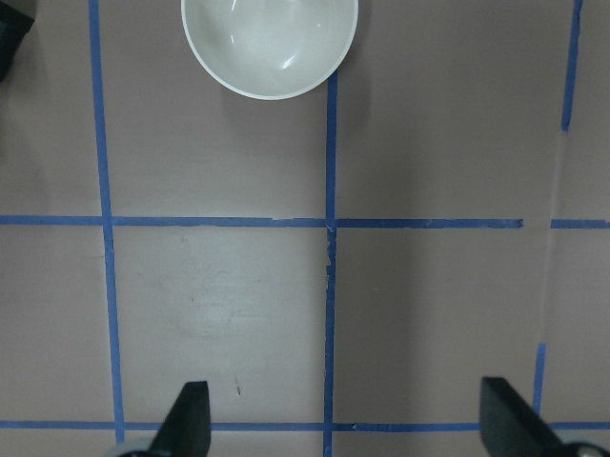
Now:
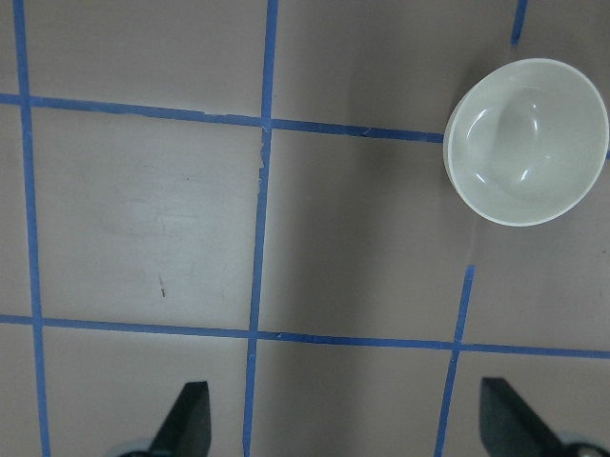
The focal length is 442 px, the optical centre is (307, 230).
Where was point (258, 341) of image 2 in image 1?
[334, 433]
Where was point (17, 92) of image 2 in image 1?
[100, 214]
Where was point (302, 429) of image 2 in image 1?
out of view
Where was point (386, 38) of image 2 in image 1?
[440, 136]
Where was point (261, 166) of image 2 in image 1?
[328, 263]
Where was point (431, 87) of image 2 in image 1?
[487, 177]
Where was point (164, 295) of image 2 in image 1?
[239, 393]
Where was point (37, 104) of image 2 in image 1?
[118, 223]
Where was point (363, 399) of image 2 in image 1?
out of view
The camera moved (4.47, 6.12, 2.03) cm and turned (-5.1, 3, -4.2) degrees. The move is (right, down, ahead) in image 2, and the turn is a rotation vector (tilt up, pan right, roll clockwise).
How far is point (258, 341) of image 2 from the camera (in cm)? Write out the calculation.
Match in image 1: (334, 433)
Lens distortion: small
Corrected for the turn = (334, 433) rotated by (5.1, -3, 4.2) degrees = (297, 388)
Parallax in y = 388 − 341 = 47 px
Pixels from centre = 388 − 230 = 158 px
Depth = (focal length × move down − pixels from centre × move ahead) / parallax = (442 × 6.12 − 158 × 2.03) / 47 = (2705.04 − 320.74) / 47 = 2384.3 / 47 = 50.7 cm
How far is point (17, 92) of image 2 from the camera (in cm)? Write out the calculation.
Match in image 1: (100, 214)
Lens distortion: small
Corrected for the turn = (100, 214) rotated by (5.1, -3, 4.2) degrees = (72, 157)
Parallax in y = 157 − 92 = 65 px
Pixels from centre = 157 − 230 = -73 px
Depth = (focal length × move down − pixels from centre × move ahead) / parallax = (442 × 6.12 − (-73) × 2.03) / 65 = (2705.04 − (-148.19)) / 65 = 2853.23 / 65 = 43.9 cm
